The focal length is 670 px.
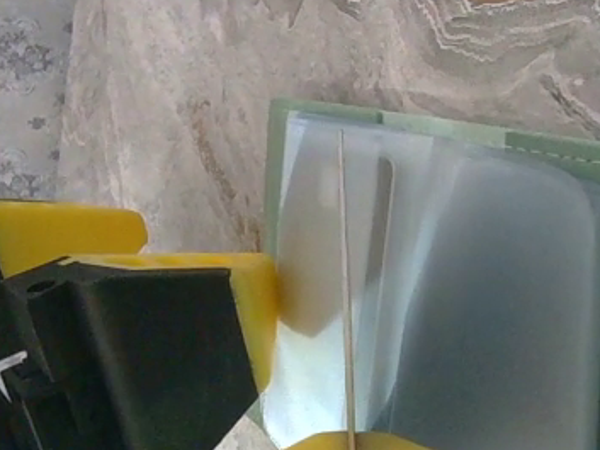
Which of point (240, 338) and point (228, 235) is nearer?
point (240, 338)

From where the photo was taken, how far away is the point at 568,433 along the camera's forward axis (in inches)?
3.84

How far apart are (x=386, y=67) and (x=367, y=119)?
0.048 ft

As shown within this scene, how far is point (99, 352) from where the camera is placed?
15.0 cm

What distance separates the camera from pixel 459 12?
5.75 inches

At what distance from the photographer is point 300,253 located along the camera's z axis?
178mm

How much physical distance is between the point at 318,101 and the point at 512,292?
0.358 ft

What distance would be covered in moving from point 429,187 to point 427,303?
2.2cm

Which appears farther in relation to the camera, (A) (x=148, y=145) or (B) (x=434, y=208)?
(A) (x=148, y=145)

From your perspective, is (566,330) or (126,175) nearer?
(566,330)

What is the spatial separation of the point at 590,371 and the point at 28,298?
0.361 feet

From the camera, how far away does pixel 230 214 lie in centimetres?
25.3

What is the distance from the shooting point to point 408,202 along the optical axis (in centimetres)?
13.2

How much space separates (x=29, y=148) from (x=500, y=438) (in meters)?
0.589

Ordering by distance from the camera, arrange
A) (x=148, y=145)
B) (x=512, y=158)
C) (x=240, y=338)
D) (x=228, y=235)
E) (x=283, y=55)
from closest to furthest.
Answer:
(x=512, y=158) < (x=240, y=338) < (x=283, y=55) < (x=228, y=235) < (x=148, y=145)

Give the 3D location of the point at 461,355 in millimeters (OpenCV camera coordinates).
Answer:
(28, 23, 115)

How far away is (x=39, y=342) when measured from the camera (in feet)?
0.471

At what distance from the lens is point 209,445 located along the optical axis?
167mm

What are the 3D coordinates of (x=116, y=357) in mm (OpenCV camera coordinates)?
(-40, 29, 149)

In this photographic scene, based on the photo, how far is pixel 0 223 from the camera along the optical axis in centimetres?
24.7

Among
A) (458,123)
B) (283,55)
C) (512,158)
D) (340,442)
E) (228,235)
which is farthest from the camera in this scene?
(228,235)

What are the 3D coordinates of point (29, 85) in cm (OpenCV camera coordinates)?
(-23.9, -12.4, 60.3)

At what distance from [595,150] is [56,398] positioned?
12.2 centimetres
